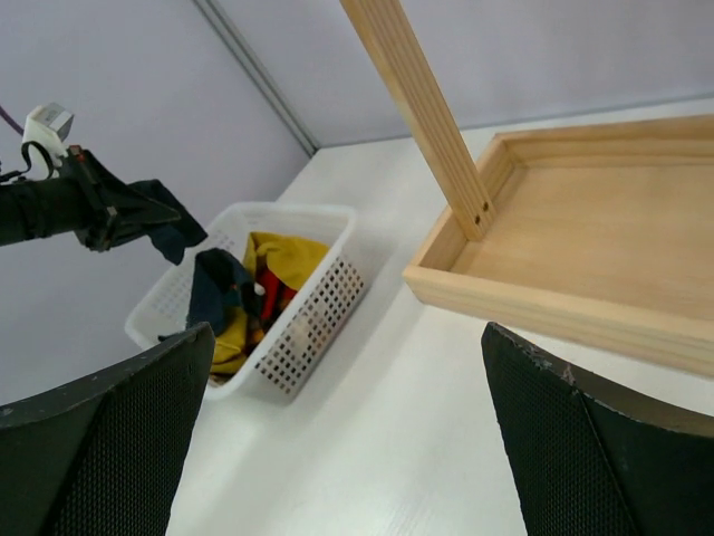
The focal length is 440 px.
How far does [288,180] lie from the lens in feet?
3.33

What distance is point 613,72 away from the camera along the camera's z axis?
53.7cm

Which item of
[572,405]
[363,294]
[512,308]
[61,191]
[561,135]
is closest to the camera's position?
[572,405]

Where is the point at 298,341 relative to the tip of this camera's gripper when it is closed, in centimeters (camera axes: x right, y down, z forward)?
(-6.0, 5.6, 32.9)

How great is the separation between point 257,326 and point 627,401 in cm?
52.5

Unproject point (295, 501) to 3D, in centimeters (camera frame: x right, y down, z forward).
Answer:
(-6.0, 22.2, 41.9)

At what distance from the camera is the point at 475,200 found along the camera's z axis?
0.49 m

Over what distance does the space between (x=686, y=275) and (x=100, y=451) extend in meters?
0.42

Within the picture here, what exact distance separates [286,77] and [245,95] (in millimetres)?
96

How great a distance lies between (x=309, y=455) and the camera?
446 millimetres

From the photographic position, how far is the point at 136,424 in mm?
96

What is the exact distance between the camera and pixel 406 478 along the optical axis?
374 millimetres

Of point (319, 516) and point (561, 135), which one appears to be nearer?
point (319, 516)

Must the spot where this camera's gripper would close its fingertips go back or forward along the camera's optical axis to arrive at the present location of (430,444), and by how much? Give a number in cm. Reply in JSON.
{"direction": "forward", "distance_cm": 23.5}

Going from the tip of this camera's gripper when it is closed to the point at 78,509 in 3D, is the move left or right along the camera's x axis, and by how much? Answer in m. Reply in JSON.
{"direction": "left", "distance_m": 0.046}

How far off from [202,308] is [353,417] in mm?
261

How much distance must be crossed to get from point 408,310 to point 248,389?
195 millimetres

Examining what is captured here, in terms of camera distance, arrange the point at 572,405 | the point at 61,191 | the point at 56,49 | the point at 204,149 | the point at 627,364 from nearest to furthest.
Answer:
the point at 572,405 → the point at 627,364 → the point at 61,191 → the point at 56,49 → the point at 204,149

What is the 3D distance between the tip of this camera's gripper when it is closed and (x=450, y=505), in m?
0.26

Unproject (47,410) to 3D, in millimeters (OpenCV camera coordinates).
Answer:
(-55, 25, 77)

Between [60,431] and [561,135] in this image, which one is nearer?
[60,431]

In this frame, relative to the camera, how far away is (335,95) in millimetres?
850

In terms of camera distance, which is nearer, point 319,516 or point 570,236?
point 319,516

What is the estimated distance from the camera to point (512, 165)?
0.55m

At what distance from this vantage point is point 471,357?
41.9 cm

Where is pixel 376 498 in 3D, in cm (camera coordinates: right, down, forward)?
(1.7, 19.7, 37.7)

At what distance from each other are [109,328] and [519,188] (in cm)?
73.5
